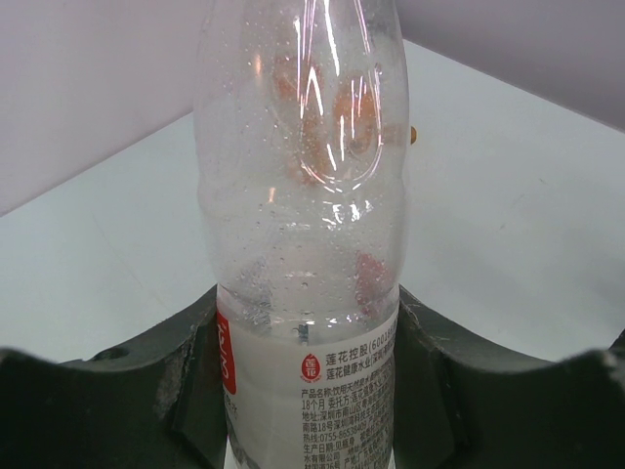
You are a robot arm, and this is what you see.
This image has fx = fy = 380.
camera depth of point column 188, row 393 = 3.2in.
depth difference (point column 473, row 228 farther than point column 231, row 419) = 15.2in.
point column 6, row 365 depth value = 1.5in.
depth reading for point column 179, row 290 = 19.2in.
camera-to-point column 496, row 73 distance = 28.4in.
